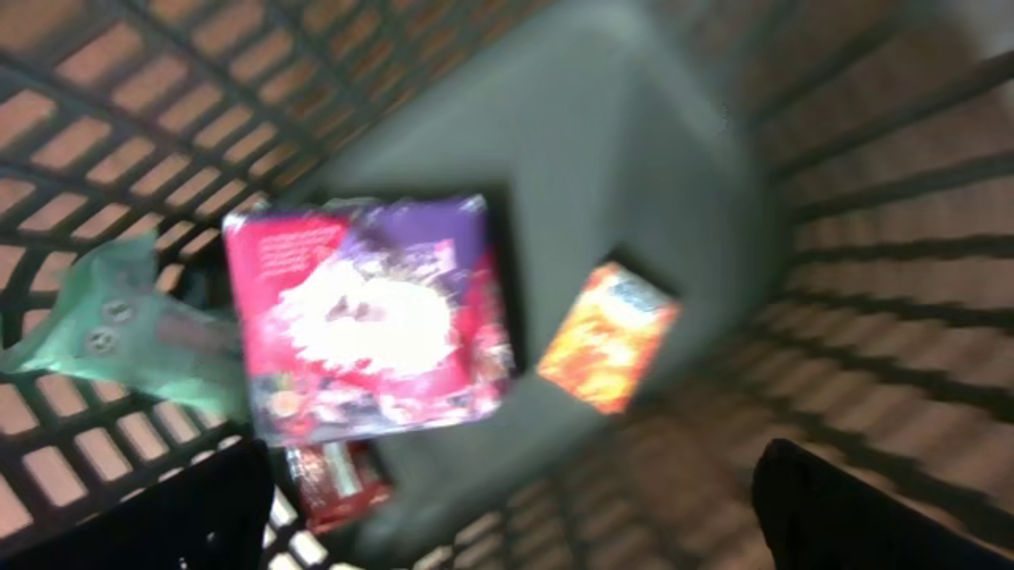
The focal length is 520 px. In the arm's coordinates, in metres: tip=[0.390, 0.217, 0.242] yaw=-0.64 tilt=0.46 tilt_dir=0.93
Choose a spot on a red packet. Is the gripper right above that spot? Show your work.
Red packet: at (336, 475)
Where the gripper would land: (508, 353)
Offset right in the image ~ -0.101 m
Offset up in the image ~ -0.080 m
Image right, in the arm's axes = (cos(yaw), sin(yaw)) = (cos(-0.64), sin(-0.64)) = (0.802, -0.597)
Image up, in the arm's axes = (-sin(yaw), cos(yaw)) = (0.597, 0.802)
Move = offset right * image right + offset up * image up = -0.101 * (0.802, -0.597) + (-0.080) * (0.597, 0.802) = (-0.129, -0.004) m
Target = tip + move = (0.390, 0.217) + (-0.129, -0.004) = (0.261, 0.213) m
Distance to move = sqrt((-0.129)**2 + (-0.004)**2) = 0.129 m
Lined up (within 0.02 m)? 0.129 >= 0.02, so no
